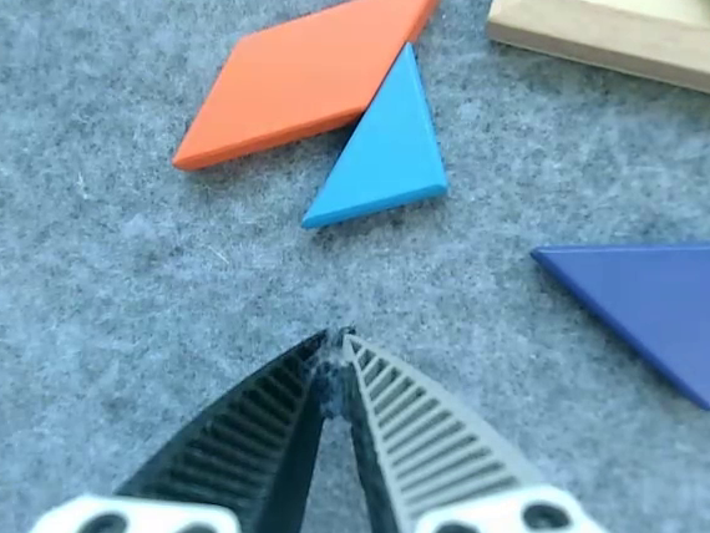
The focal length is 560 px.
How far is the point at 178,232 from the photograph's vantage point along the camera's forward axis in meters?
0.143

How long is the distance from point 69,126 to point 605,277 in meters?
0.137

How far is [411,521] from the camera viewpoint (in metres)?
0.074

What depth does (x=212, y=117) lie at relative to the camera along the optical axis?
13.3cm

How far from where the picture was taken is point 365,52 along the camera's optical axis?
0.128 m

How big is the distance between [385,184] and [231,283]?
0.046 m

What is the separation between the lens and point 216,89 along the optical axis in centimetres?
13.4

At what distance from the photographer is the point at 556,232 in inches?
5.00

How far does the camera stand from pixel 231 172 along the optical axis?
141 mm

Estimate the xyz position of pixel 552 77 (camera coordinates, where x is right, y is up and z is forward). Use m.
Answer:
(0.045, 0.043, 0.129)

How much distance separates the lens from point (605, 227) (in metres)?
0.125

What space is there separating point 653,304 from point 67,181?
14.3cm

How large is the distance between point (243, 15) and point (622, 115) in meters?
0.094

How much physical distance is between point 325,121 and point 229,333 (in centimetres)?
5.6

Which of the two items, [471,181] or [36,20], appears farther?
[36,20]

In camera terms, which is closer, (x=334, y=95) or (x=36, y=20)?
(x=334, y=95)

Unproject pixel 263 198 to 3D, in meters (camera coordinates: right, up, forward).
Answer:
(-0.023, 0.017, 0.140)

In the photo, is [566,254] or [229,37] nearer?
[566,254]

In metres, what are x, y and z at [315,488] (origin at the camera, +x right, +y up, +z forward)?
(-0.009, -0.053, 0.134)

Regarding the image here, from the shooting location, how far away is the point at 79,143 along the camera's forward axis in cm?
14.9

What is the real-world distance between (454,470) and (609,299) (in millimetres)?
55
